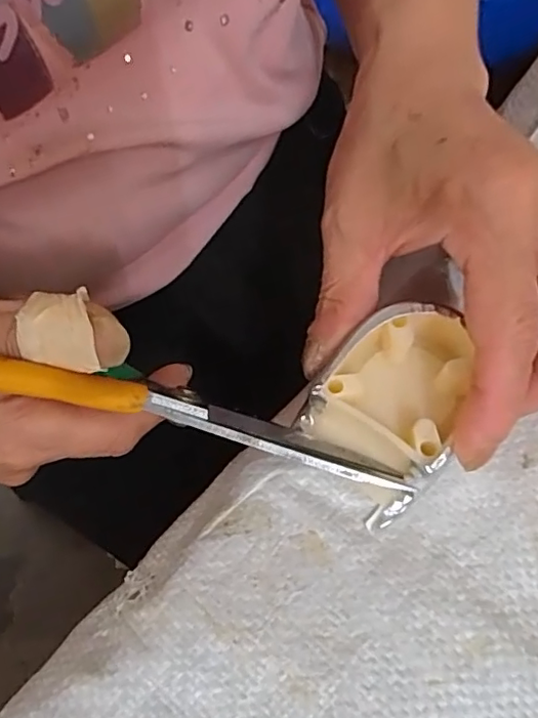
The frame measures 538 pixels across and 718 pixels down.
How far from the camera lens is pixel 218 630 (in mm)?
168

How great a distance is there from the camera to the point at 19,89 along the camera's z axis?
193 millimetres

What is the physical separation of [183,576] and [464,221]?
0.133 meters

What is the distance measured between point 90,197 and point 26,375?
0.100m

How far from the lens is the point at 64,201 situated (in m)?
0.229

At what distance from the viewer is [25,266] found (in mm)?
242

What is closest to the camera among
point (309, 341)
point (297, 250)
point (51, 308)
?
point (51, 308)

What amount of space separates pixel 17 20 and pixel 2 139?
0.040 metres

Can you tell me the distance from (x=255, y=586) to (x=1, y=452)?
0.296 ft

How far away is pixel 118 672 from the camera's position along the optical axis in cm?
16.1

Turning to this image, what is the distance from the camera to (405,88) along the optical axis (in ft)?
0.668

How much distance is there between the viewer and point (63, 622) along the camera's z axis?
79.2 cm

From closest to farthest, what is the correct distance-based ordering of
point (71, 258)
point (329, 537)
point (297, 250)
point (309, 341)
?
point (329, 537), point (309, 341), point (71, 258), point (297, 250)

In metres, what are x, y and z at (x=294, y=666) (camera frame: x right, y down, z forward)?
(0.007, 0.090, 0.165)

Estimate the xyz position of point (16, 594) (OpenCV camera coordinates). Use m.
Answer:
(-0.379, 0.355, 0.809)

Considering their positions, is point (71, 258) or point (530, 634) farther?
point (71, 258)

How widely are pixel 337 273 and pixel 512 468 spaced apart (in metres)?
0.085

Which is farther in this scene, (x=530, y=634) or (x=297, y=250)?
(x=297, y=250)

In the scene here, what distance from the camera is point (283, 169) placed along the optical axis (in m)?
0.342

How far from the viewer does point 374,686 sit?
0.535 ft

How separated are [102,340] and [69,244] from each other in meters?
0.101

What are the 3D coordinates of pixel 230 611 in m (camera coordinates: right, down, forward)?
(-0.012, 0.078, 0.171)

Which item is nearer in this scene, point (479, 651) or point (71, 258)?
point (479, 651)
